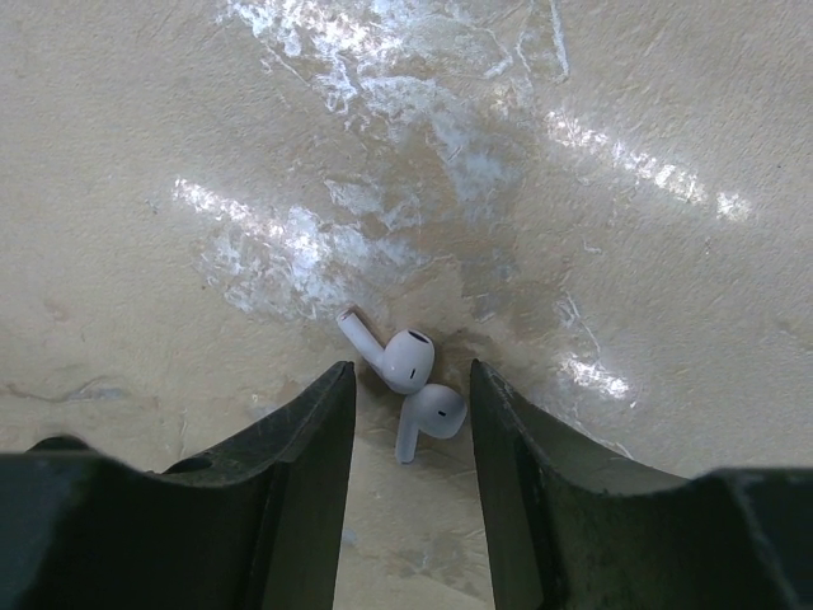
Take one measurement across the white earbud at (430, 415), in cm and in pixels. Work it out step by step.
Physical size ≈ 2.4 cm
Edges: (398, 435), (461, 397)
Apparent size = √((461 − 398)² + (435 − 397)²) = 74 px
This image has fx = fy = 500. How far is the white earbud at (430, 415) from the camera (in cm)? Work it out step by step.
Distance from the camera = focal length × physical size ÷ apparent size = 500 × 2.4 ÷ 74 = 16.2 cm
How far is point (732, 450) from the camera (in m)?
0.15
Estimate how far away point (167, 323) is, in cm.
16.2
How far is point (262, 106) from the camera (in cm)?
13.8
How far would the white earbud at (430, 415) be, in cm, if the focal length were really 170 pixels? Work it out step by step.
Distance from the camera = focal length × physical size ÷ apparent size = 170 × 2.4 ÷ 74 = 5.5 cm
